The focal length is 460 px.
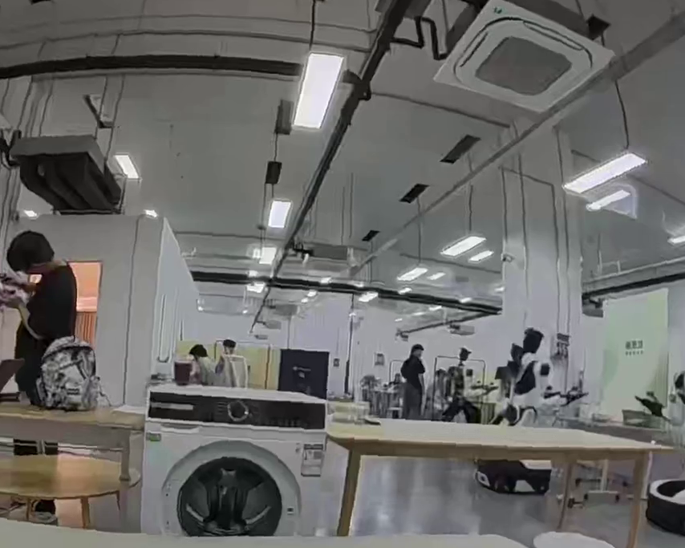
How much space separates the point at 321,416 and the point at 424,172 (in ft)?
28.292

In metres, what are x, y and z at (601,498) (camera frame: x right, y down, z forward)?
(2.745, 2.014, 3.816)

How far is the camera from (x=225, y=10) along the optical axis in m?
4.342

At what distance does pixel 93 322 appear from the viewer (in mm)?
5807

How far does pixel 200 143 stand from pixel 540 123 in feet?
18.794

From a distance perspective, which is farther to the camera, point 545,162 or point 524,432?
point 545,162

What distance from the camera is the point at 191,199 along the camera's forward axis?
903.3 centimetres

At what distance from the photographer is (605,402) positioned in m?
4.721

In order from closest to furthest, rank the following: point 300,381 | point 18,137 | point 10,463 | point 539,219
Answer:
point 10,463, point 18,137, point 539,219, point 300,381

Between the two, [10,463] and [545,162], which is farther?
[545,162]

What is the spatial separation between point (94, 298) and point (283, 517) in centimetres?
585.2

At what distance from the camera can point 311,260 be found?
29.444ft

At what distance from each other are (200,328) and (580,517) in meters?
7.043

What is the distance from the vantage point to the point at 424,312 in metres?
8.437

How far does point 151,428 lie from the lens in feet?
4.157

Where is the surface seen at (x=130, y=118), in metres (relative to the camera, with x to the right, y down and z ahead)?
(-3.437, -2.864, 7.133)

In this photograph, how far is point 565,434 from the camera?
2.131 meters

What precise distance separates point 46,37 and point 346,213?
6.980m

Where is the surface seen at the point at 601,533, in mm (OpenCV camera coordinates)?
(2071, 1754, 2753)

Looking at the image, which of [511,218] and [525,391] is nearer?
[525,391]

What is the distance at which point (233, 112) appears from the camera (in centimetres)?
742.7

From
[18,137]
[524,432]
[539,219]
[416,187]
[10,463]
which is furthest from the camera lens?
[416,187]

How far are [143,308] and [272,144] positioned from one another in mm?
4108
